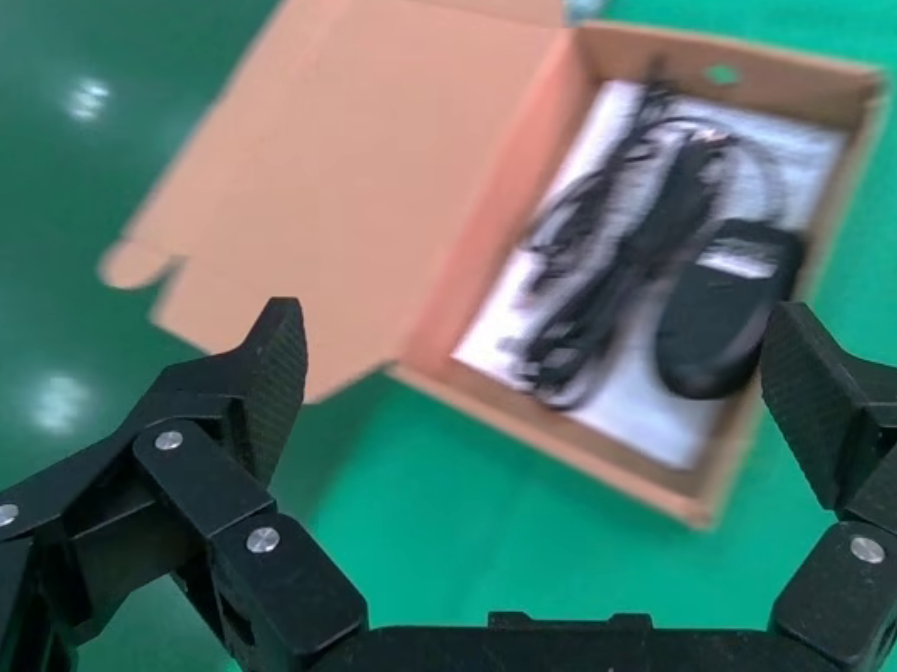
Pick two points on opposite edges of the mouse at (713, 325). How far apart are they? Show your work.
True span ~ 9.8 cm
Edge pixels: (681, 395), (762, 224)
Apparent span = sqrt((762 - 681)**2 + (395 - 224)**2) = 189 px
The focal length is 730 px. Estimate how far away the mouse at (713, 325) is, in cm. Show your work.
Distance = focal length * true span / apparent span = 730 * 9.8 / 189 = 37.9 cm
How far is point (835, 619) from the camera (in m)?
0.074
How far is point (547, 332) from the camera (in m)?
0.412
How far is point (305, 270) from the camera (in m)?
0.432
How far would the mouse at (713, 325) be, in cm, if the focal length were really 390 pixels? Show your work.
Distance = focal length * true span / apparent span = 390 * 9.8 / 189 = 20.2 cm
